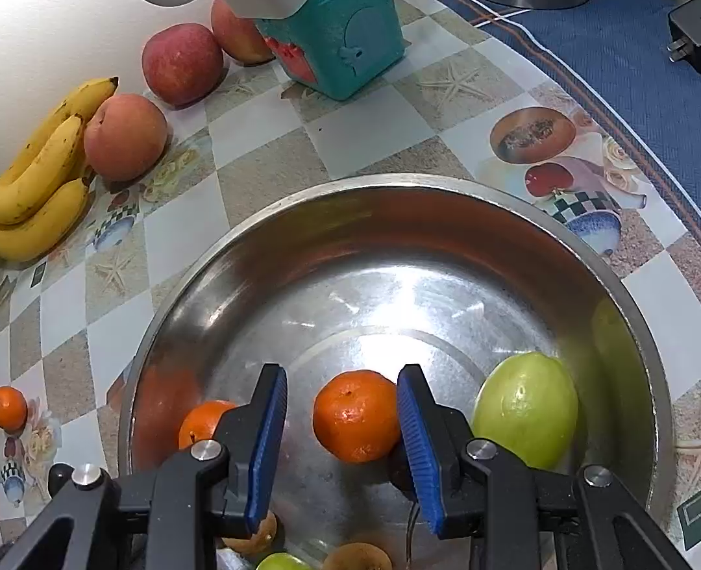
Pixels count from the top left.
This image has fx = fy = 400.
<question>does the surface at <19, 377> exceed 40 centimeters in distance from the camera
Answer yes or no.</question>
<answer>No.</answer>
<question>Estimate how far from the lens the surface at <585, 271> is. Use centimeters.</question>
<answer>13.2</answer>
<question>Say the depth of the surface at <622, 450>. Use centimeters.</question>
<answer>11.5</answer>
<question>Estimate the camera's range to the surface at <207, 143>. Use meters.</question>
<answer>0.273</answer>
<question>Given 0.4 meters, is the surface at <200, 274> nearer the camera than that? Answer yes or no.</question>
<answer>Yes.</answer>
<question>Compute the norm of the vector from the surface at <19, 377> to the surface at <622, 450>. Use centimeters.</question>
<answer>41.3</answer>
